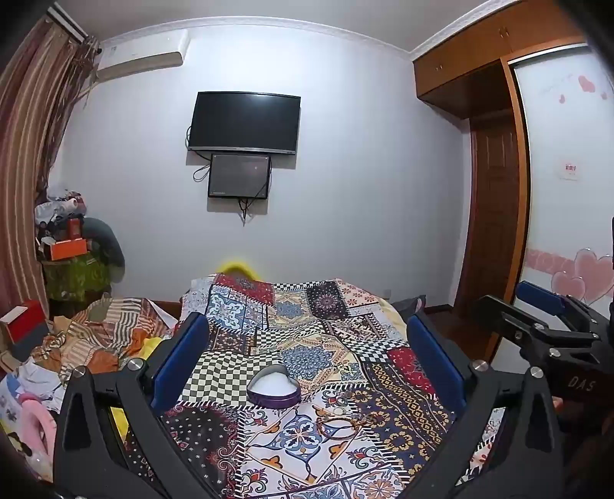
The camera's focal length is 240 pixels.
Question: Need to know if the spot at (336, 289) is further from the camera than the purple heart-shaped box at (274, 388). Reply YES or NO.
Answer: YES

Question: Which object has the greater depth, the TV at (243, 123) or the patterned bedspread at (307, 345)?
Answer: From the camera's viewpoint, the farther of the TV at (243, 123) and the patterned bedspread at (307, 345) is the TV.

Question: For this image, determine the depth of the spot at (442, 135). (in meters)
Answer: From where the picture was taken, the spot at (442, 135) is about 1.780 m away.

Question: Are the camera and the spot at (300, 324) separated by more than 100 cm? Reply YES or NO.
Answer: NO

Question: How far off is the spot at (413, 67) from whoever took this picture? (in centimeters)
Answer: The range from the camera to the spot at (413, 67) is 159.0 cm.

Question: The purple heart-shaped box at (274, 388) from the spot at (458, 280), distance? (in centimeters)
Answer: The distance of the purple heart-shaped box at (274, 388) from the spot at (458, 280) is about 228.6 cm.

